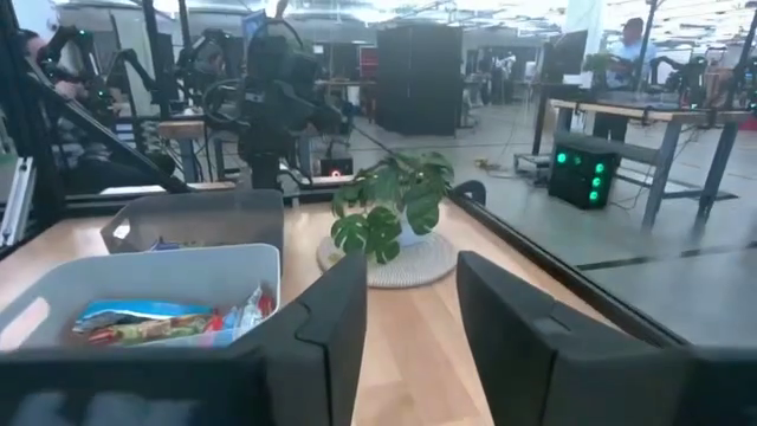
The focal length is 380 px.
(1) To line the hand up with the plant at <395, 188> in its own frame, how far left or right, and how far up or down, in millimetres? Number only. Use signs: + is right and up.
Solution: [12, -91]
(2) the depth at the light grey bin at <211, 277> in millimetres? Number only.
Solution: 383
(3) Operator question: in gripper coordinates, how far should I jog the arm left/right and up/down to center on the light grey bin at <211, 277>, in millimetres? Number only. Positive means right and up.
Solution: [-178, -139]
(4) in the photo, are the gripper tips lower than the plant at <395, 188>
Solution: yes
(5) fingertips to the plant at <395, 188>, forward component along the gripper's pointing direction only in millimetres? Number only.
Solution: 387
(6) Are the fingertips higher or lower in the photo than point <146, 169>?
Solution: lower
